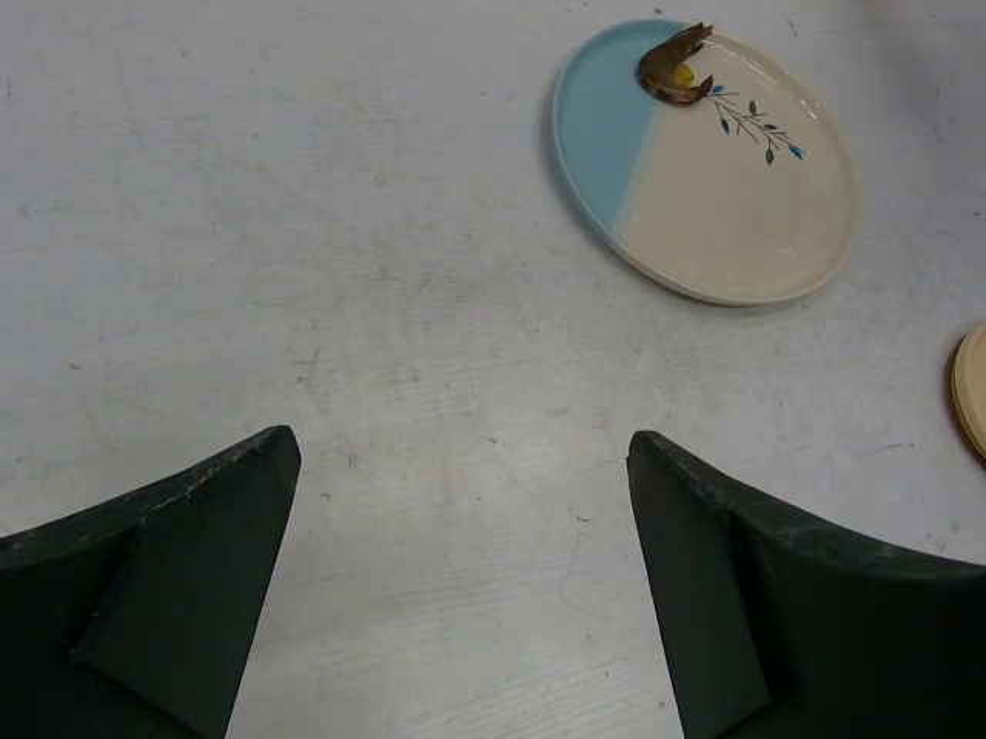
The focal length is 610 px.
<question>Give me the position of the tan lid, taking the gripper's closed fingertip point as the reference, in inches along the camera axes (x right, y down, z forward).</question>
<answer>(11.9, -1.1, 8.4)</answer>
